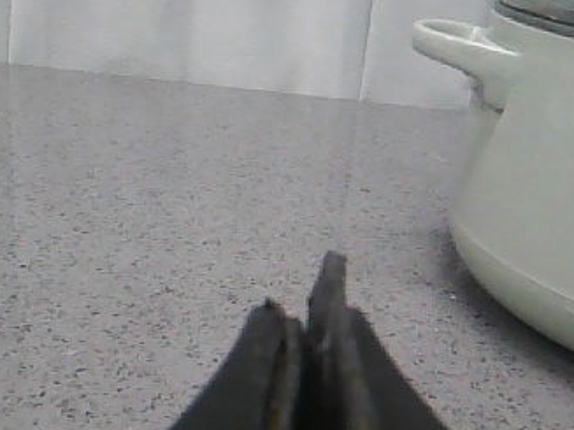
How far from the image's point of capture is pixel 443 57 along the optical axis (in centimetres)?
35.5

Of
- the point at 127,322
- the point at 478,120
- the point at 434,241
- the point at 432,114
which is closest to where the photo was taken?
the point at 127,322

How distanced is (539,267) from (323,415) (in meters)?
0.243

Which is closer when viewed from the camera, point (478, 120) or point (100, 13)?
point (478, 120)

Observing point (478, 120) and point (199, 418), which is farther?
point (478, 120)

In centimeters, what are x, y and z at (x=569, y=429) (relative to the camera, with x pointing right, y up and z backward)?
(10.0, -7.5, -30.6)

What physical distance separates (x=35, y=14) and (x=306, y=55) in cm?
23.9

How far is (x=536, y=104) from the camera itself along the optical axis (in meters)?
0.329

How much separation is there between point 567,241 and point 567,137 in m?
0.039

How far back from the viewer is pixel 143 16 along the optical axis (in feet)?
2.492

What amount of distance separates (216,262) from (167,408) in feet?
0.410

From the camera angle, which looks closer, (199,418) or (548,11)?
(199,418)

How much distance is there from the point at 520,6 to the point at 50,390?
0.231 m

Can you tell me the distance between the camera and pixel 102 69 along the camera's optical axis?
777 mm

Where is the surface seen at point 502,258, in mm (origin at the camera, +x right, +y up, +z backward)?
(88, -18, -350)

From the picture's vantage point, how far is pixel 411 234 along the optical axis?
0.473m

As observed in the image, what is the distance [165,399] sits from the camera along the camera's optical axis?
30.2 cm

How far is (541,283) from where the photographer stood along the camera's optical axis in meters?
0.333

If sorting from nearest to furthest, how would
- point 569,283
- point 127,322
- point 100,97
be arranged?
1. point 569,283
2. point 127,322
3. point 100,97

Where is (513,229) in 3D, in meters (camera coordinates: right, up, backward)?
(0.091, -0.006, -0.342)

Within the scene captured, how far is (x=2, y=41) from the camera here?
76.6 cm

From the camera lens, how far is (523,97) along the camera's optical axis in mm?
335

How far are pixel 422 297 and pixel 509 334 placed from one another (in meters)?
0.045
